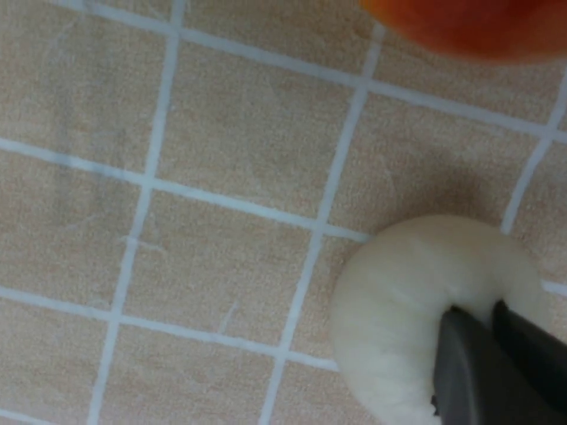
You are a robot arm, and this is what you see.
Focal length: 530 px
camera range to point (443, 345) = 105 mm
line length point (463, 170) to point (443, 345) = 59 mm
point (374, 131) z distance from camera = 145 mm
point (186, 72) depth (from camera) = 143 mm
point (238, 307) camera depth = 155 mm
